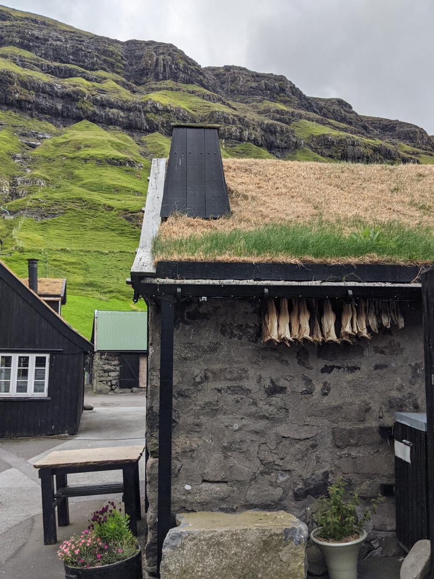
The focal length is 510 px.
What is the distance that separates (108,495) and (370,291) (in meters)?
6.09

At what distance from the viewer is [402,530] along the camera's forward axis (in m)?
5.12

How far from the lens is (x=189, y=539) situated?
166 inches

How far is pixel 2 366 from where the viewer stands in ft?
53.9

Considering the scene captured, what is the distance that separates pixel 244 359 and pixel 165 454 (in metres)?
1.27

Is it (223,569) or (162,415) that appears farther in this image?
(162,415)

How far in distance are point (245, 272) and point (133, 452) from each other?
9.89 ft

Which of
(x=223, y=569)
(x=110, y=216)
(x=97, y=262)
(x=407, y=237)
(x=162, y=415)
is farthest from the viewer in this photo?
(x=110, y=216)

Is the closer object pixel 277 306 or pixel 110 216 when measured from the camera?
pixel 277 306

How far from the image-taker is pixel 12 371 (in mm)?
16512

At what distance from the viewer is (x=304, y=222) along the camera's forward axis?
7.14 metres

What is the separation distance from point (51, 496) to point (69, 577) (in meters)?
1.98

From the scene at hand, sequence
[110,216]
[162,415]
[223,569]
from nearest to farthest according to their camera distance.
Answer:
1. [223,569]
2. [162,415]
3. [110,216]

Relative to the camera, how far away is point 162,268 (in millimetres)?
5151

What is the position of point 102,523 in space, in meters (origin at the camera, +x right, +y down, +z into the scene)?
(-1.07, 2.17, 4.69)

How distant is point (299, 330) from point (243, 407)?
1.01 m

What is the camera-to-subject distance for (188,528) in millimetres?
4361

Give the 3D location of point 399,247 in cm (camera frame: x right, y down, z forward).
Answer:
(201, -46, 565)

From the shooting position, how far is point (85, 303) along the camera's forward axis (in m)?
43.7

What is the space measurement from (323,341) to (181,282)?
163 centimetres

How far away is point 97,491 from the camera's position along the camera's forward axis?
6.33 metres

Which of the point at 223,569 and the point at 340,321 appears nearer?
the point at 223,569

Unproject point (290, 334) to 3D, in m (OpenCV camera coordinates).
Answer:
(0.76, 0.47, 5.28)
